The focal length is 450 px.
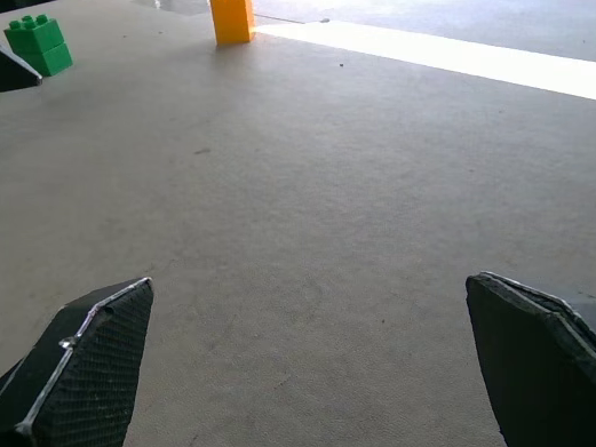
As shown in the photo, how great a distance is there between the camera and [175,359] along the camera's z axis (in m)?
0.141

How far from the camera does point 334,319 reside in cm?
14.9

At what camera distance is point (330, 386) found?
0.426 feet

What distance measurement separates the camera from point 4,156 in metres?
0.267

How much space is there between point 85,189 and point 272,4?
369 millimetres

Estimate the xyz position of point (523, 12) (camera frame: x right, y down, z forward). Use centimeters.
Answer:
(18.9, -17.7, 39.3)

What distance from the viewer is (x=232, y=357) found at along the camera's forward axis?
0.140 metres

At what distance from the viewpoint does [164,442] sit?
0.119 m

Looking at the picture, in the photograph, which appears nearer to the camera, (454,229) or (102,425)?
(102,425)

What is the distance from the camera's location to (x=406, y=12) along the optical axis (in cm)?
43.3

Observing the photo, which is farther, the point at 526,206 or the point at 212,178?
the point at 212,178

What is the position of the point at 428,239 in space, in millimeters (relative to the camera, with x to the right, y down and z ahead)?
(50, 6, 176)

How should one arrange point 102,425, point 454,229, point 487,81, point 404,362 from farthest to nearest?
point 487,81, point 454,229, point 404,362, point 102,425

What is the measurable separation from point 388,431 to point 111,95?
307mm

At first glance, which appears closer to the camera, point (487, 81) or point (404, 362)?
point (404, 362)

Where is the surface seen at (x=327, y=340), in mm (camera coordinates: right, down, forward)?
(9, 37, 143)

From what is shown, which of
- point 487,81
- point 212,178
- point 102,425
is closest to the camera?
point 102,425

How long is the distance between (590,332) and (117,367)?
7.7cm

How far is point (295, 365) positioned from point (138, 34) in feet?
1.432

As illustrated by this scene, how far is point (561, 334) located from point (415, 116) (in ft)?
0.676

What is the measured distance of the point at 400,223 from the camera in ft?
0.608

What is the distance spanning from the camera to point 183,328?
15.1 cm

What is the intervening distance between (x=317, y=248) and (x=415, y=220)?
0.138ft
